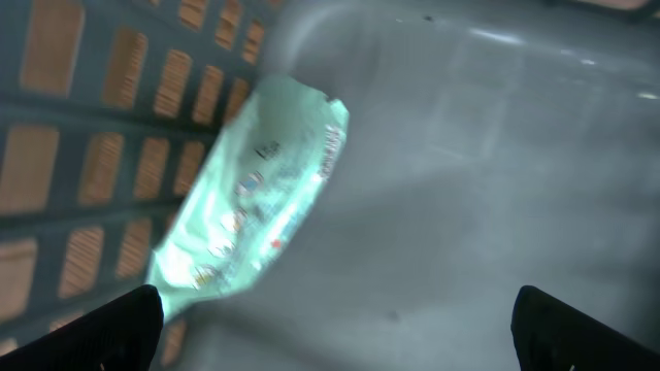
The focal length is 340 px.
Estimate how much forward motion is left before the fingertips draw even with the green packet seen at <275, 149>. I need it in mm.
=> 85 millimetres ahead.
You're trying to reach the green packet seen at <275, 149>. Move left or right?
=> Left, I think.
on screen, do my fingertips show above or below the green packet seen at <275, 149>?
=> In the picture, the fingertips are below the green packet seen at <275, 149>.
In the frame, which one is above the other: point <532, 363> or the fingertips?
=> The fingertips appear above point <532, 363> in the frame.
